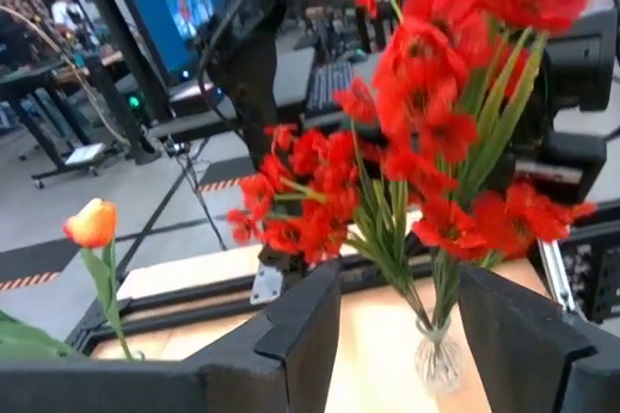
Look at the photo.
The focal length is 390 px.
Question for the scene: gripper goes 10cm ahead in its facing direction — is the orange tulip still beyond it? Answer yes or no. Answer: yes
How far to the left or right of where the gripper is pointing is the orange tulip? No need to be exact. Reply in plain English. Answer: Maybe 25cm to the left.
